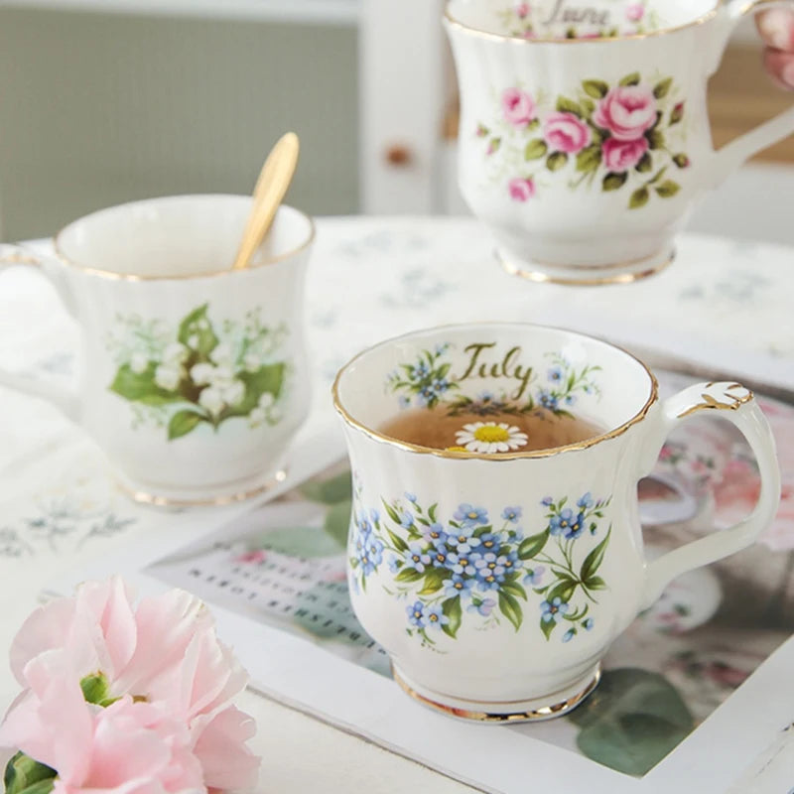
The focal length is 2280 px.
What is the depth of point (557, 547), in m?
0.602
